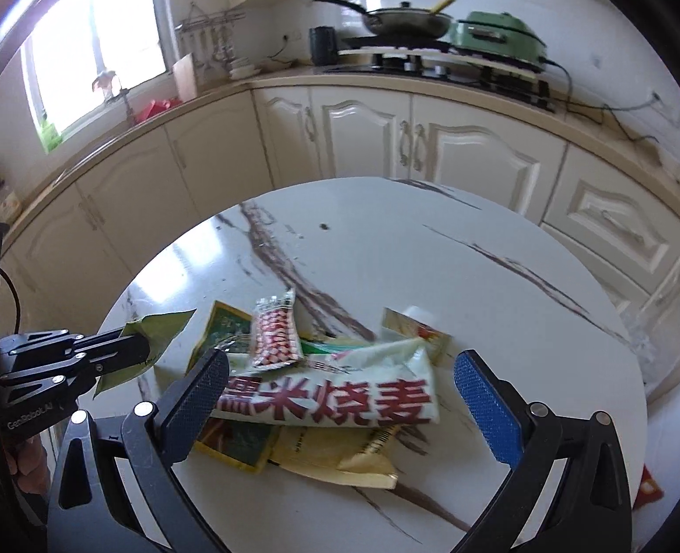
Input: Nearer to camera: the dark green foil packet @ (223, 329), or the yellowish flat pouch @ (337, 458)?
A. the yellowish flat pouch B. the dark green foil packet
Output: A.
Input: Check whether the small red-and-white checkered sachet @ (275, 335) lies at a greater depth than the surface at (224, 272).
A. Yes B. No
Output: B.
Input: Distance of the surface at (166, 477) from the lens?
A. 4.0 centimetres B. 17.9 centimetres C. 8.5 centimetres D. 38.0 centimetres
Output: A.
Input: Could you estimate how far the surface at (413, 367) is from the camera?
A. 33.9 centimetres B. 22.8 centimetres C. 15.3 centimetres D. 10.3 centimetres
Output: C.
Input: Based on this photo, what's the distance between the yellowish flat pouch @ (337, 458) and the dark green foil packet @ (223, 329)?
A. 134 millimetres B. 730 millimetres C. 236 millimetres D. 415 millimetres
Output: A.
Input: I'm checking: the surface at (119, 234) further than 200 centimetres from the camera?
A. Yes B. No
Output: B.
